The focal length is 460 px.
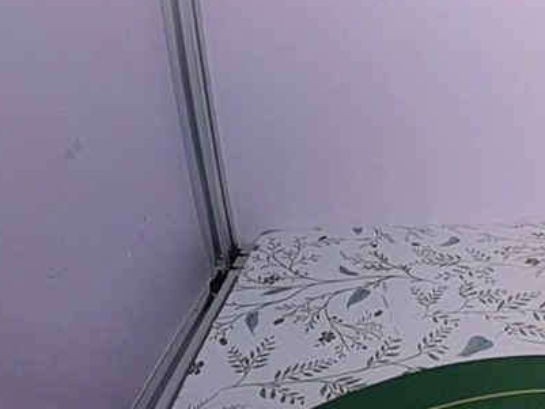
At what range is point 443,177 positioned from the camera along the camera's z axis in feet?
1.565

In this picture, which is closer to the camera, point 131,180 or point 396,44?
point 131,180

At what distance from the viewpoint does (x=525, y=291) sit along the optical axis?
1.186 ft

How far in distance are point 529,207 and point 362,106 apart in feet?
0.725

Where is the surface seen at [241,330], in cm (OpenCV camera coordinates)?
(-2.7, 10.6, 38.0)

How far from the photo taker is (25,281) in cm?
26.5

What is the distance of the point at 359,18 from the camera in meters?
0.433

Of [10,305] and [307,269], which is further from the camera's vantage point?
[307,269]

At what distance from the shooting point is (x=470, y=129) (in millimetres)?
450

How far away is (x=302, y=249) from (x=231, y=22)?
0.254m

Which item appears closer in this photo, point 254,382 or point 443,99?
point 254,382

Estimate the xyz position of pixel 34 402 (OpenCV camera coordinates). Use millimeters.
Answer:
(-157, 127, 257)

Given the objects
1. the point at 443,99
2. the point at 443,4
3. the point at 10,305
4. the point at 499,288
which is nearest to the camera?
the point at 10,305

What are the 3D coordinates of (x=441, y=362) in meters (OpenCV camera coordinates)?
(0.121, 0.114, 0.307)

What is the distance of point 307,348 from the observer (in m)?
0.347

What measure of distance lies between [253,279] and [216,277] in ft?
0.317

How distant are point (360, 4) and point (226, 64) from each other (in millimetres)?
155

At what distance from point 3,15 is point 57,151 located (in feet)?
0.335

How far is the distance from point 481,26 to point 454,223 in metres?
0.219

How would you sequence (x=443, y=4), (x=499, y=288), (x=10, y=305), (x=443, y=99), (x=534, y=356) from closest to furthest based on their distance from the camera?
(x=10, y=305) → (x=534, y=356) → (x=499, y=288) → (x=443, y=4) → (x=443, y=99)

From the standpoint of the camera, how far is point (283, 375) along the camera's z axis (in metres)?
0.322

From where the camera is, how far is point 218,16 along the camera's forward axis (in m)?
0.462

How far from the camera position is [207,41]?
1.557 ft
